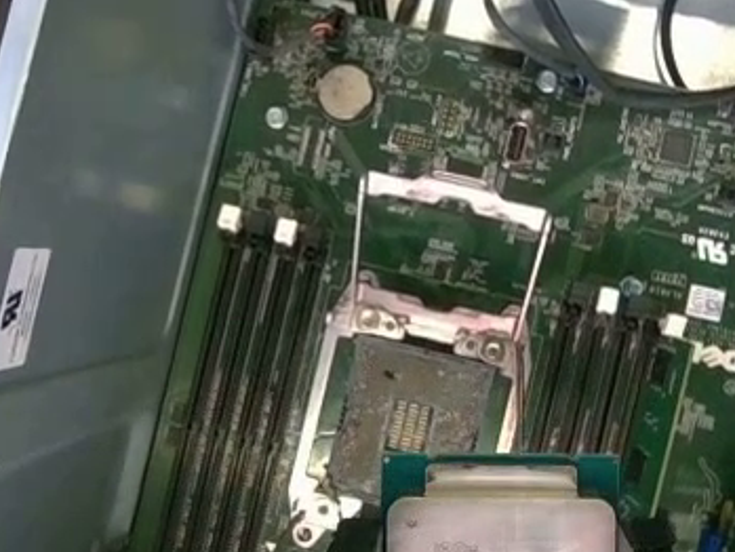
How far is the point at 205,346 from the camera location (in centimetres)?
31.3

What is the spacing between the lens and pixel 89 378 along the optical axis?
258mm

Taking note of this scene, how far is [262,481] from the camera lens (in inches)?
12.33

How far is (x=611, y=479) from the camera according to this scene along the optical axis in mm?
159

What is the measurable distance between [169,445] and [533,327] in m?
0.140

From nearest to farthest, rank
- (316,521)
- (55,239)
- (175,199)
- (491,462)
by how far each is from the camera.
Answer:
(491,462), (55,239), (175,199), (316,521)

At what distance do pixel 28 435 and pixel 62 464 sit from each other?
0.030 metres

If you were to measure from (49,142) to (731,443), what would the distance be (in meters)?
0.242

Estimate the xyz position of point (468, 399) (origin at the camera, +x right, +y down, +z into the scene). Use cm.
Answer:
(3.7, 4.4, 30.0)

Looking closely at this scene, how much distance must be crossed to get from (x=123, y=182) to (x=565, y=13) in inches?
6.90

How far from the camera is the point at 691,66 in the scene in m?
0.304

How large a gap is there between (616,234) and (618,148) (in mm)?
32

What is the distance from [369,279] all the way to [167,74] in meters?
0.102

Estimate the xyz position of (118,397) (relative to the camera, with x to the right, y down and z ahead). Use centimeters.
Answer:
(-8.0, 3.9, 28.4)

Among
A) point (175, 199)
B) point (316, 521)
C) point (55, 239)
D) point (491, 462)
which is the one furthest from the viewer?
point (316, 521)

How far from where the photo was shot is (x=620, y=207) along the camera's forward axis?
0.296 metres

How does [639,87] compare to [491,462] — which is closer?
[491,462]

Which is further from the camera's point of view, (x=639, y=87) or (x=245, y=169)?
(x=245, y=169)

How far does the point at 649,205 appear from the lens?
0.967 ft

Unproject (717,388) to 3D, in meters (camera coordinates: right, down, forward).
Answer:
(0.126, 0.041, 0.293)

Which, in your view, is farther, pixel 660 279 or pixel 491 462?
pixel 660 279

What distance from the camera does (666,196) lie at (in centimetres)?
29.4

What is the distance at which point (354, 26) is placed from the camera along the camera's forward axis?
1.010 feet
